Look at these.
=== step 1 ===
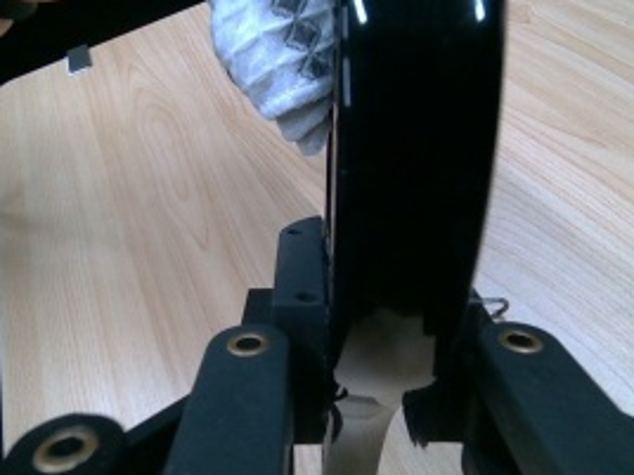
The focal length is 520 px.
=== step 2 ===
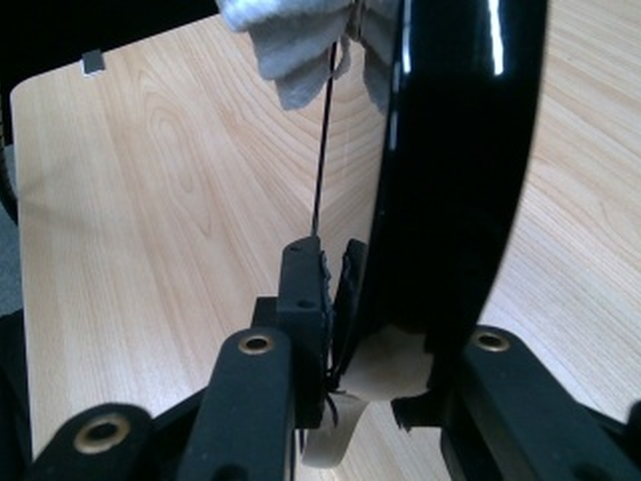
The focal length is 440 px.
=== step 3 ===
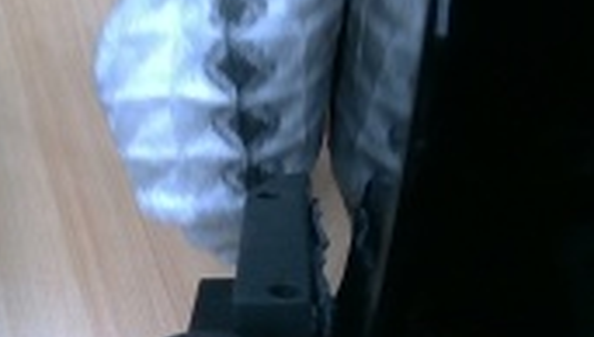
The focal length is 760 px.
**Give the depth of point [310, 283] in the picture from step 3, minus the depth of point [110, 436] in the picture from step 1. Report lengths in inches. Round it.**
1

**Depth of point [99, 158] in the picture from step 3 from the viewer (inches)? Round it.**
12

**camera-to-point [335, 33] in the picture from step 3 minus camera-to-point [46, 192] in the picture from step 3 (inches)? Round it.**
-7

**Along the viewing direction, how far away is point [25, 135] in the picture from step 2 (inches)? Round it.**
15

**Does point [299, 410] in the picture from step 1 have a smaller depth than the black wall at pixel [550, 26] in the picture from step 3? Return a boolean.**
false

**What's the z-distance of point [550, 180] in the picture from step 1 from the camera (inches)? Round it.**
11

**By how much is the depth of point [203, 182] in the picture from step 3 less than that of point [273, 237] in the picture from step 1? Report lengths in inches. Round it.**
7

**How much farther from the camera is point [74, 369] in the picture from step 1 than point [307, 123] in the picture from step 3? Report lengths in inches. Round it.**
5

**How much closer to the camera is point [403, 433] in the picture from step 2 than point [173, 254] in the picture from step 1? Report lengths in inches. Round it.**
4

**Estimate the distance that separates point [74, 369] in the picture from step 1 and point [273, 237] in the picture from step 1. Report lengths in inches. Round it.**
5

